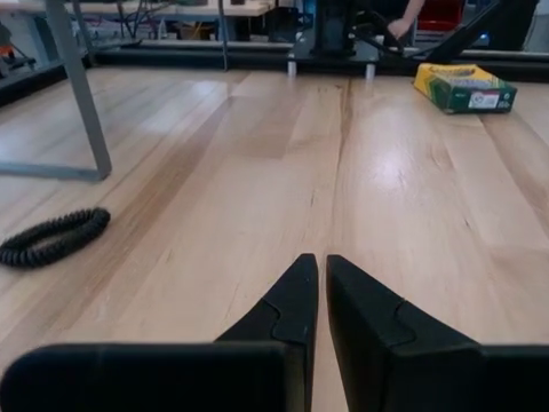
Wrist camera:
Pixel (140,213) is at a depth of 9.9 inches.
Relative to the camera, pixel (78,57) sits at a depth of 9.7 inches.
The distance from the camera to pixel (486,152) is 12.2 inches.
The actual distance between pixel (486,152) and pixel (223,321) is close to 10.4 inches.
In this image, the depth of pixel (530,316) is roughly 6.7 inches.
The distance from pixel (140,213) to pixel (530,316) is 9.1 inches.
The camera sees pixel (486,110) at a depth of 15.0 inches.
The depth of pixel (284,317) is 2.7 inches.
